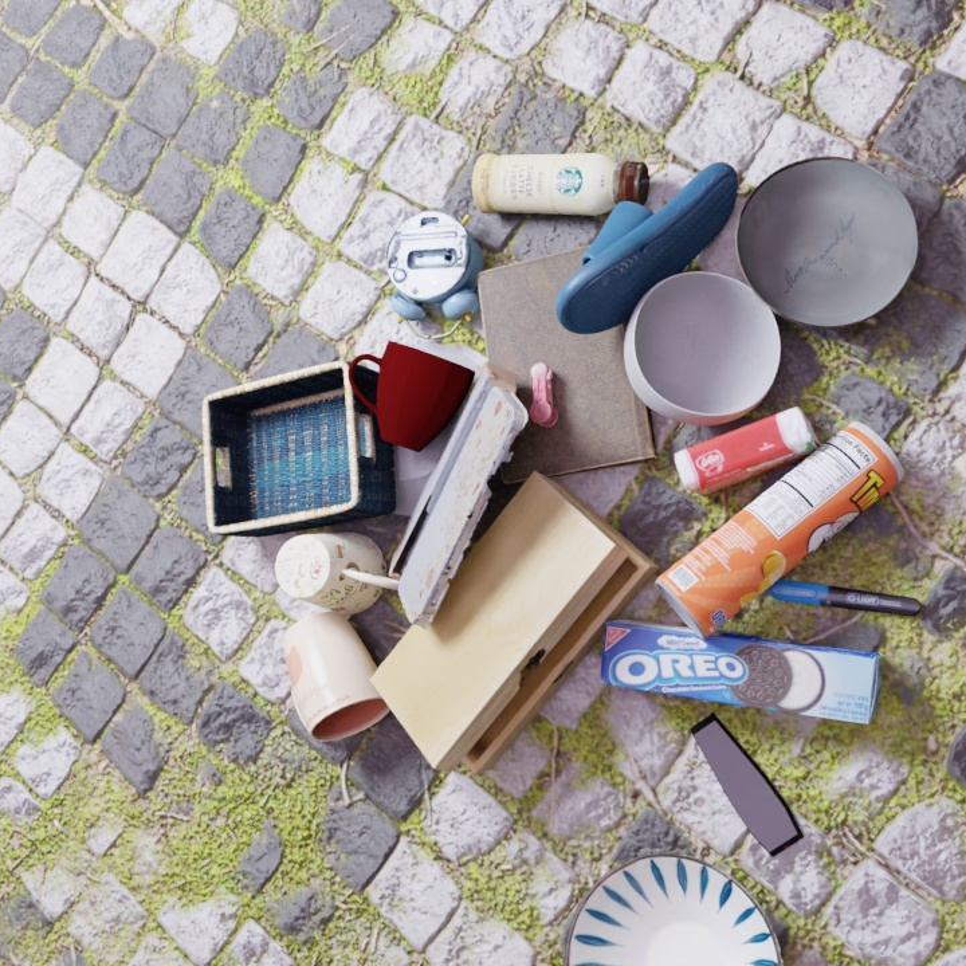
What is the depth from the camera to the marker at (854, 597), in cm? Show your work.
Edge pixels: (769, 588), (922, 609)
Physical size across the view ≈ 12.9 cm
Size in pixels = √((922 - 769)² + (609 - 588)²) = 154 px
Focal length ≈ 1230 px
Depth = focal length × physical size / size in pixels = 1230 × 12.9 / 154 = 103.0 cm
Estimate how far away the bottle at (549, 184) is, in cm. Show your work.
Edge pixels: (471, 184), (650, 184)
Physical size across the view ≈ 16.7 cm
Size in pixels = 650 - 471 = 179 px
Depth = focal length × physical size / size in pixels = 1230 × 16.7 / 179 = 114.8 cm
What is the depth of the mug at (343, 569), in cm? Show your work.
Edge pixels: (275, 578), (398, 579)
Physical size across the view ≈ 11.6 cm
Size in pixels = √((398 - 275)² + (579 - 578)²) = 123 px
Depth = focal length × physical size / size in pixels = 1230 × 11.6 / 123 = 116.0 cm
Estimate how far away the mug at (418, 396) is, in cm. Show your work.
Edge pixels: (348, 365), (460, 407)
Physical size across the view ≈ 11.1 cm
Size in pixels = √((460 - 348)² + (407 - 365)²) = 120 px
Depth = focal length × physical size / size in pixels = 1230 × 11.1 / 120 = 113.8 cm
